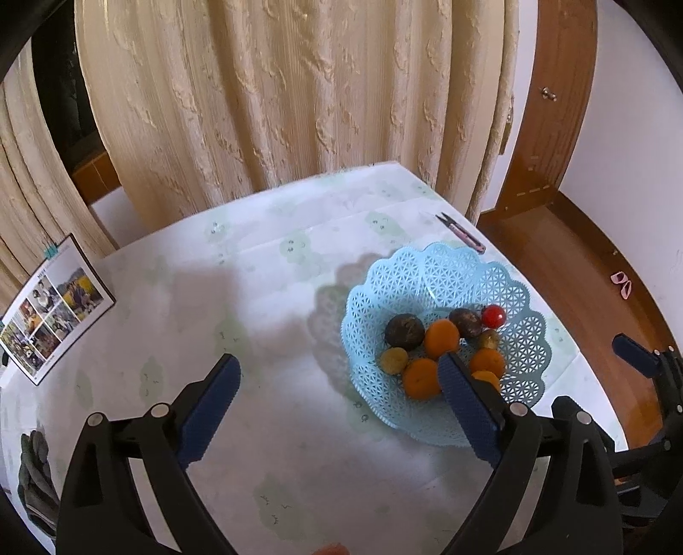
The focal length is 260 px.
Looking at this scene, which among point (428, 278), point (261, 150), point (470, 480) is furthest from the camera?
point (261, 150)

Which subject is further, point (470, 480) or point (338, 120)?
point (338, 120)

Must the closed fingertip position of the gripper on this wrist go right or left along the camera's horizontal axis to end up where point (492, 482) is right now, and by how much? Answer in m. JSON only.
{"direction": "right", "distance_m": 0.036}

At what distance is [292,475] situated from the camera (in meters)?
0.189

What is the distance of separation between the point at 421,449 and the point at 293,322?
19.4cm

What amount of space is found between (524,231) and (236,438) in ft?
6.308

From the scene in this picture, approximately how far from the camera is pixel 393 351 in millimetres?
235

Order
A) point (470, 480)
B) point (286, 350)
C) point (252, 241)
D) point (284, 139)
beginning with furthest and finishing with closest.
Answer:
1. point (284, 139)
2. point (252, 241)
3. point (286, 350)
4. point (470, 480)

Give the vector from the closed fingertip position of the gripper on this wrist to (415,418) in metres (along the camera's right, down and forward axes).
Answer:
(0.067, 0.082, 0.066)

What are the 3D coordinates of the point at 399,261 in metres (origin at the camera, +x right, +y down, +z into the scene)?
(0.066, -0.022, 0.279)

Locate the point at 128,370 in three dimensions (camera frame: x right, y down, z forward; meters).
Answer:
(-0.279, 0.118, 0.250)

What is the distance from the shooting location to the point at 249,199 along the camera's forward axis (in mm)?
421

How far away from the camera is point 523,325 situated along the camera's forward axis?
9.14 inches

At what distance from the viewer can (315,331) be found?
0.285 metres

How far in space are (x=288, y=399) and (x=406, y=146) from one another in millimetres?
765

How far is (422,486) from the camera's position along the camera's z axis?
0.176 metres

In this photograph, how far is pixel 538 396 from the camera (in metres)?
0.165

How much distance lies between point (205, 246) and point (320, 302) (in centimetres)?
21.9

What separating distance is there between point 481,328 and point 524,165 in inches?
60.92

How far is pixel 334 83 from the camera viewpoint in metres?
0.454

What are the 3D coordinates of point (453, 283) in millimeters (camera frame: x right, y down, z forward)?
(136, 2, 289)

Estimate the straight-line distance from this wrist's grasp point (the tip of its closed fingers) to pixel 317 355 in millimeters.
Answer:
143

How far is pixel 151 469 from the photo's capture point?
0.039 metres

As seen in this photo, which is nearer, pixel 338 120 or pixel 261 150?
pixel 261 150

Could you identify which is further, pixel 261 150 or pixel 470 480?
pixel 261 150

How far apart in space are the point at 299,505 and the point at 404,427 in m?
0.125

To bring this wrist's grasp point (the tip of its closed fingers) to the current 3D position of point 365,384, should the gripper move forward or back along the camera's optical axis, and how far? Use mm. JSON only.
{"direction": "forward", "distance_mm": 77}
